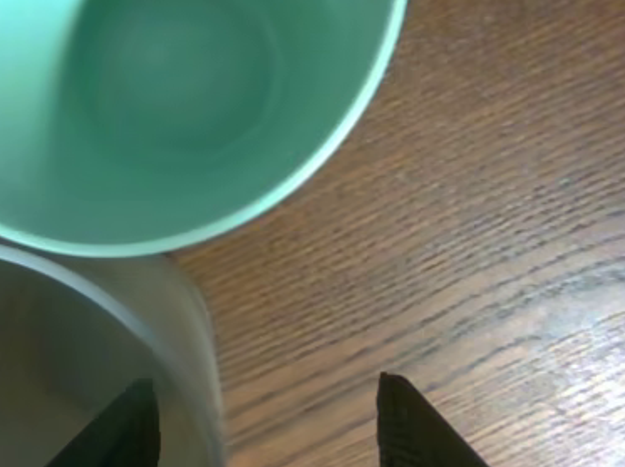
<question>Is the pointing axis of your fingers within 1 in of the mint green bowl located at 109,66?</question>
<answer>No</answer>
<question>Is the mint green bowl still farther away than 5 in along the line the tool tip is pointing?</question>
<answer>No</answer>
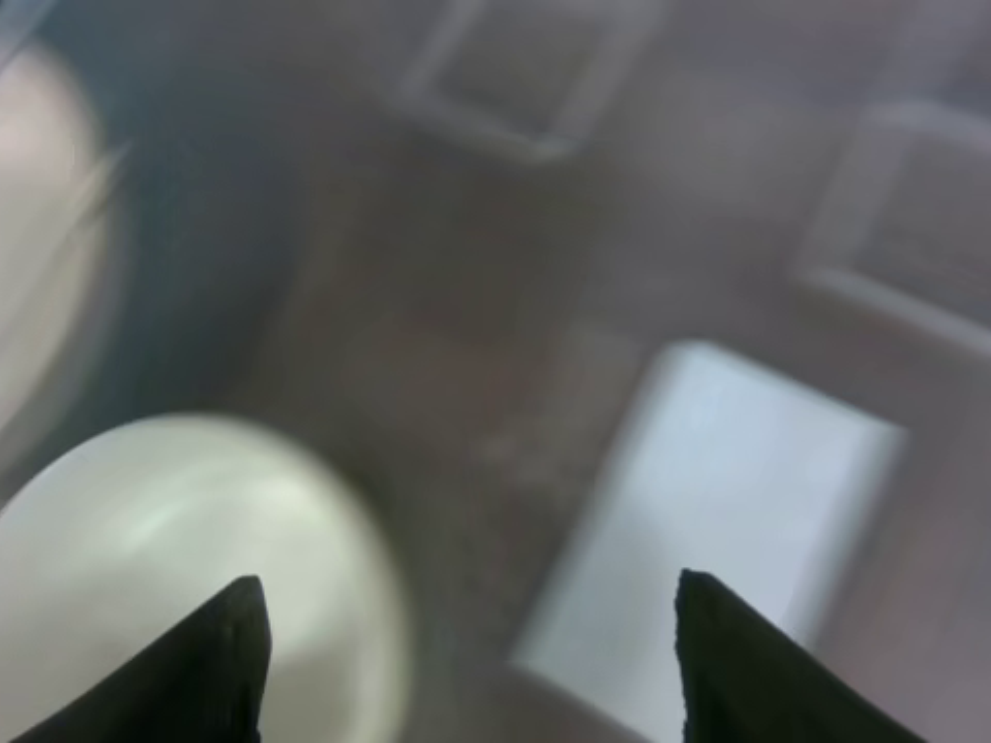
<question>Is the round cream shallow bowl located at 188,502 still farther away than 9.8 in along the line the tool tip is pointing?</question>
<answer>No</answer>
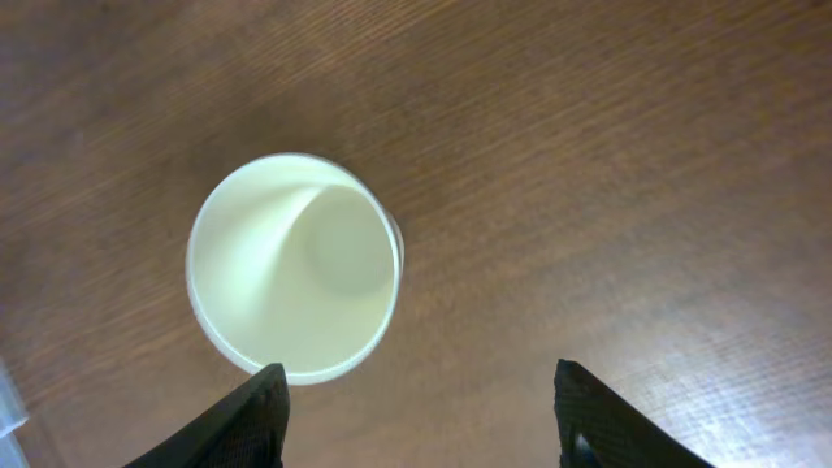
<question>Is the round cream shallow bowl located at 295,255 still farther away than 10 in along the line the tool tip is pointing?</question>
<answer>No</answer>
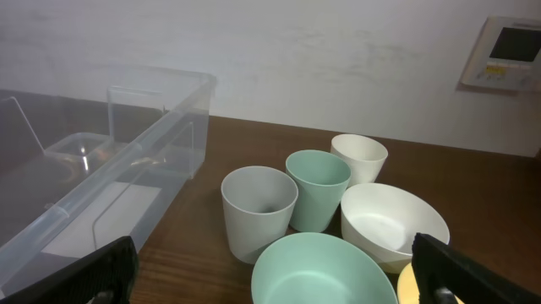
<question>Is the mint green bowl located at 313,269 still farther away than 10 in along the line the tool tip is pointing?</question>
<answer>No</answer>
